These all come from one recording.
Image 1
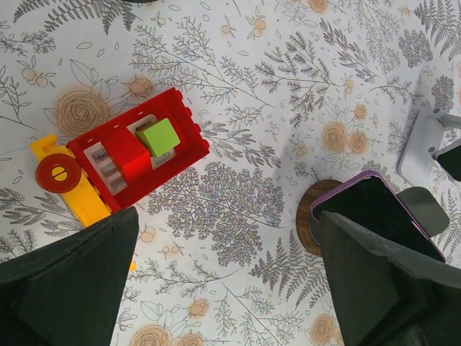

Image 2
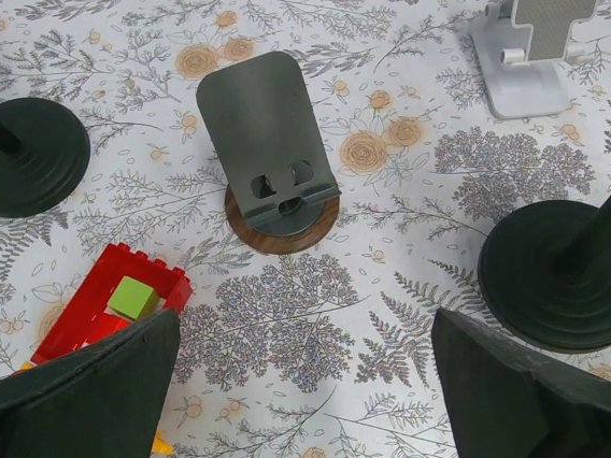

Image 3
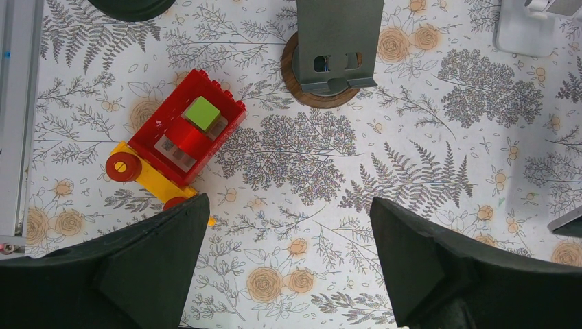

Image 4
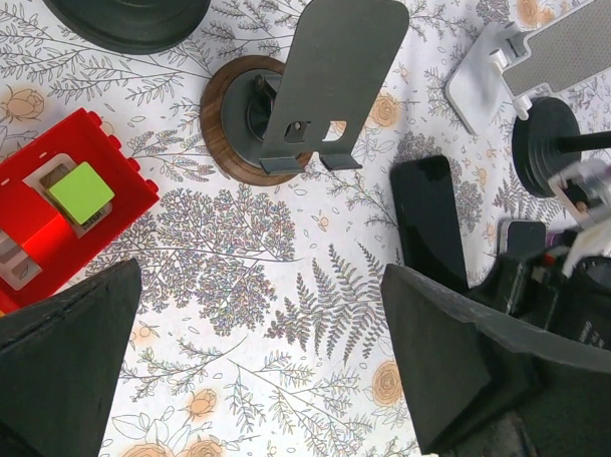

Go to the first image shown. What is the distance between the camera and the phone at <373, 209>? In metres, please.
The depth is 0.299 m.
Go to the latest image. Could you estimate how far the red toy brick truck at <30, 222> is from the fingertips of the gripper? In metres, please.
Looks like 0.142 m.
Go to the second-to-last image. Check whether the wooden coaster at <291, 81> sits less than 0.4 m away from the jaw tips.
yes
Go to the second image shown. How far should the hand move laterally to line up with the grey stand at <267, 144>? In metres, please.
Around 0.026 m left.
